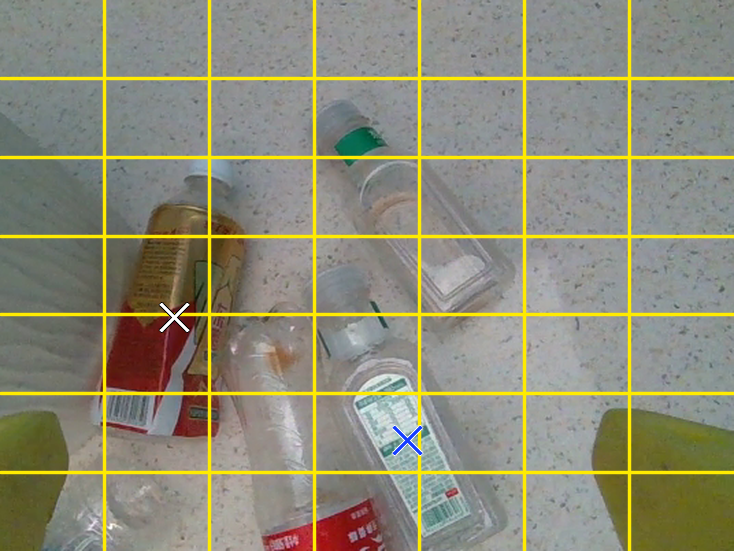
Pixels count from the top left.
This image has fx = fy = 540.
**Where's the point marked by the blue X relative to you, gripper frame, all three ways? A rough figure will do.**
Right 2 inches, down 5 inches and forward 5 inches

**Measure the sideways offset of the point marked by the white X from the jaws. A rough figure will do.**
Left 3 inches

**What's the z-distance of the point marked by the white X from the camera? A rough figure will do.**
12 inches

